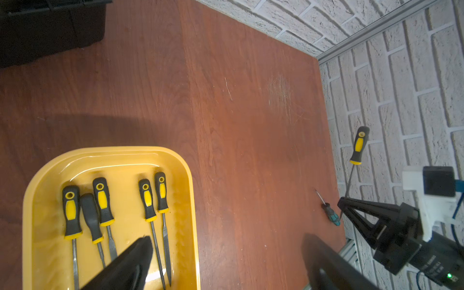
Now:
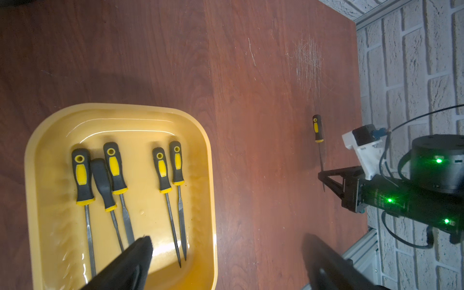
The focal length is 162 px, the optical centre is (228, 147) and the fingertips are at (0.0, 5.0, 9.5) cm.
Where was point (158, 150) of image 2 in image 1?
[144, 182]
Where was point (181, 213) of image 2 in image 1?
[166, 239]
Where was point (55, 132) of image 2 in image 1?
[50, 174]
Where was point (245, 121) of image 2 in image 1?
[225, 149]
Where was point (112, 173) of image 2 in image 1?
[100, 206]
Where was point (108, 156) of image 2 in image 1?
[97, 191]
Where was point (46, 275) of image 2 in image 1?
out of view
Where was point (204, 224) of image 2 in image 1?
[188, 248]
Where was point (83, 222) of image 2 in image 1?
[70, 256]
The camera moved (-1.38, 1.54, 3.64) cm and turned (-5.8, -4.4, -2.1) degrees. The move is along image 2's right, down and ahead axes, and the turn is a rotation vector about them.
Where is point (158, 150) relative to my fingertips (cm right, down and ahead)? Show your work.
Same point in image 1: (144, 182)
Lens distortion: small, but non-square pixels can throw off triangulation
Estimated depth ≈ 22.8 cm
Right of the camera = (x - centre x) * depth / focal length = (158 - 228) * 22.8 / 162 = -9.9 cm
Down from the camera = (y - centre y) * depth / focal length = (150 - 147) * 22.8 / 162 = 0.4 cm
From the fingertips = (right, down, depth) - fingertips = (-9.9, 0.4, 22.8) - (0.0, 5.0, 9.5) = (-9.9, -4.6, 13.3) cm
If I closed now, would that point be between the fingertips? no
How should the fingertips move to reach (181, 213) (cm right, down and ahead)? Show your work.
Same point in image 1: (166, 239)
Lens distortion: small
With the camera's turn undone = (166, 239) rotated by (5.8, 4.4, 2.1) degrees = (180, 215)
Parallax in y = 215 - 213 = 2 px, too small to triangulate
Estimated depth ≈ 25.2 cm
Right of the camera ≈ -7.3 cm
Down from the camera ≈ 9.4 cm
From the fingertips = (right, down, depth) - fingertips = (-7.3, 9.4, 25.2) - (0.0, 5.0, 9.5) = (-7.3, 4.4, 15.7) cm
If I closed now, would that point be between the fingertips? no
